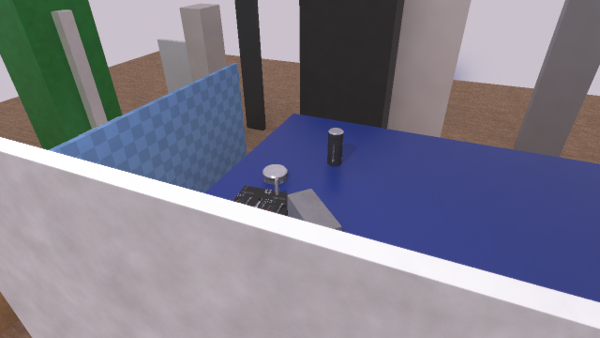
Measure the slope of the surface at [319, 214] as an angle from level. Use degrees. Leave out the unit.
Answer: 0
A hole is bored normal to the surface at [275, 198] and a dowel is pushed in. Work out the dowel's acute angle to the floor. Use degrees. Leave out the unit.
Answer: 89
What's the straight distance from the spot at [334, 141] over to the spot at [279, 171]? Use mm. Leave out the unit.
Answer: 215
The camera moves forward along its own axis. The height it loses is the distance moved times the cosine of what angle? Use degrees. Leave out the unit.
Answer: 58
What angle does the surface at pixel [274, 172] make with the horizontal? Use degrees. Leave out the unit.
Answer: 2
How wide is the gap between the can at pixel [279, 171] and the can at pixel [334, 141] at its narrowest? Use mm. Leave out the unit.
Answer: 163
